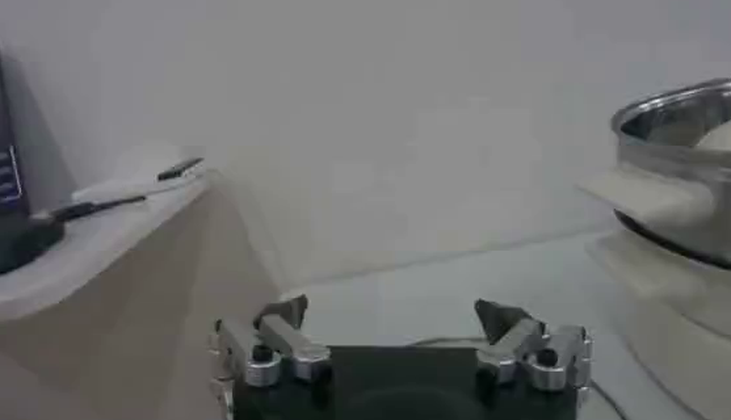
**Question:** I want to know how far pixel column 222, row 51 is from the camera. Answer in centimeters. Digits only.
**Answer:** 60.2

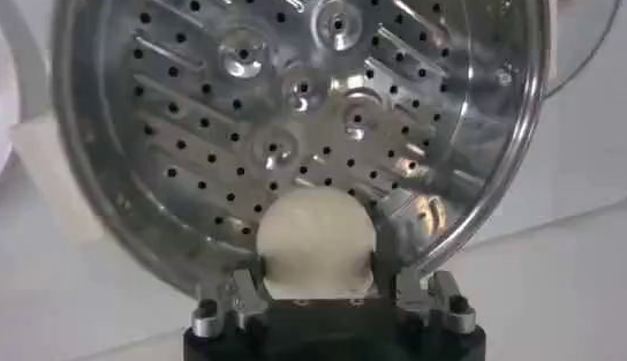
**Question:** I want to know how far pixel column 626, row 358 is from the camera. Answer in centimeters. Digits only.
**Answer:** 39.0

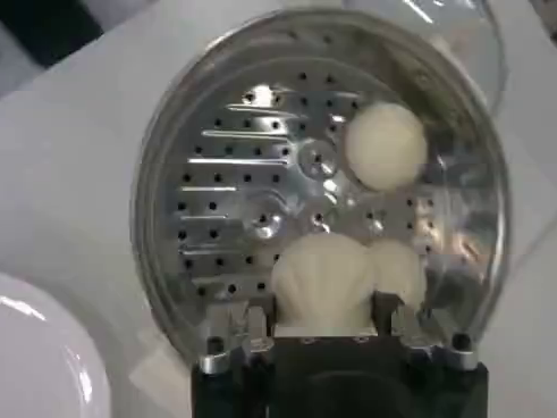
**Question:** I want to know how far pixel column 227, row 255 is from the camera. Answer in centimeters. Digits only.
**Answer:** 31.3

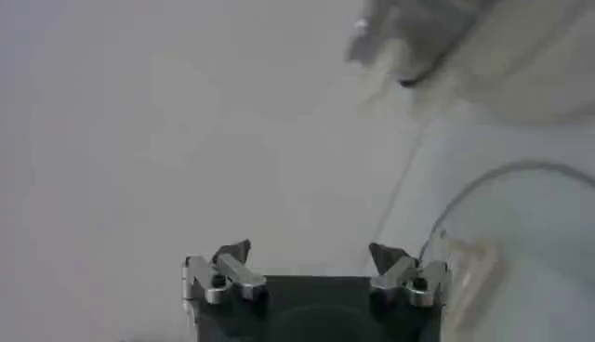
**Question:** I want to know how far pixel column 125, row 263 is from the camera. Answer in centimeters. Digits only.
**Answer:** 69.9

